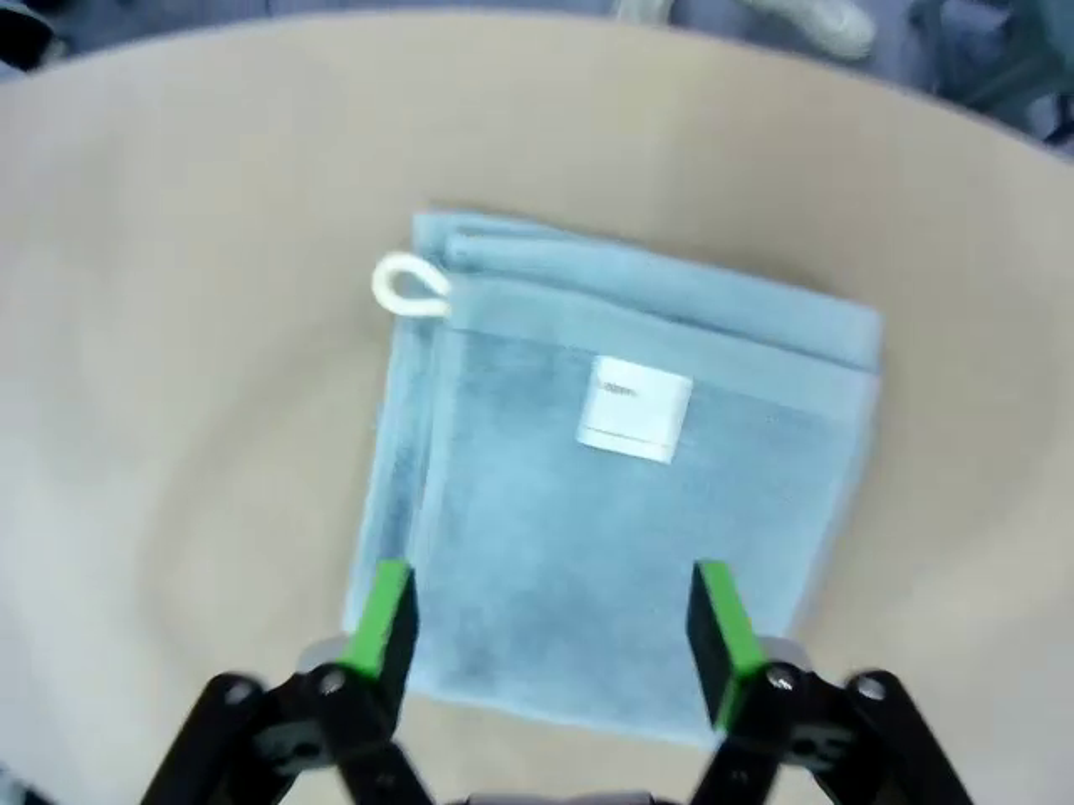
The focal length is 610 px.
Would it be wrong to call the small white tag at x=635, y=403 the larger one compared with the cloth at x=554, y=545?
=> Yes.
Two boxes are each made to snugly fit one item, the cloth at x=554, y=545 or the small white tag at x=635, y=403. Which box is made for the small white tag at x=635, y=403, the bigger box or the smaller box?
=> The smaller box.
